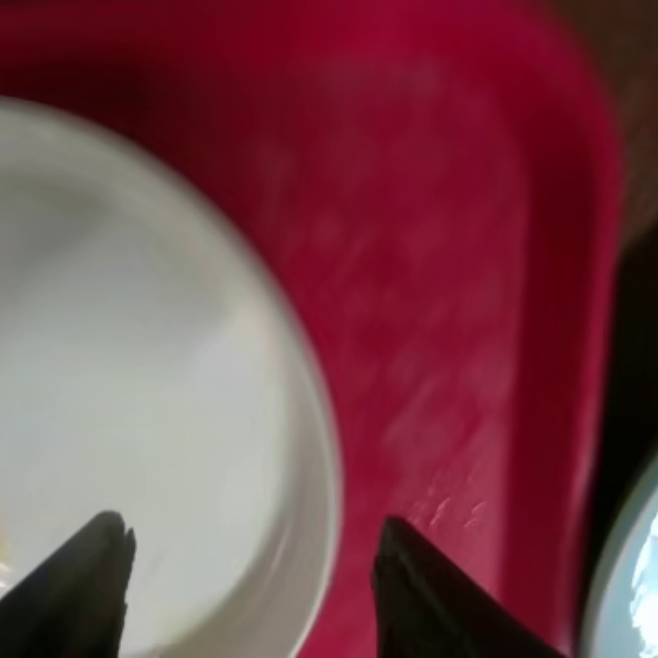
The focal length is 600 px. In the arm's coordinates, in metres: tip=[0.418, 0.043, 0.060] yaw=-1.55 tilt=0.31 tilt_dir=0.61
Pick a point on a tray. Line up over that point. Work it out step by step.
Tray: at (456, 276)
Where the gripper would land: (291, 419)
Offset right in the picture ≈ 0.040 m
Offset up in the picture ≈ 0.038 m
Picture right, in the arm's axes = (cos(yaw), sin(yaw)) = (cos(-1.55), sin(-1.55)) = (0.021, -1.000)
Picture up, in the arm's axes = (-sin(yaw), cos(yaw)) = (1.000, 0.021)
Move = offset right × picture right + offset up × picture up = 0.040 × (0.021, -1.000) + 0.038 × (1.000, 0.021) = (0.039, -0.039) m
New position = tip + move = (0.418, 0.043) + (0.039, -0.039) = (0.457, 0.004) m
Length of the move = √(0.039² + (-0.039)²) = 0.055 m
Lined up before moving (within 0.02 m)? 0.055 ≥ 0.02, so no
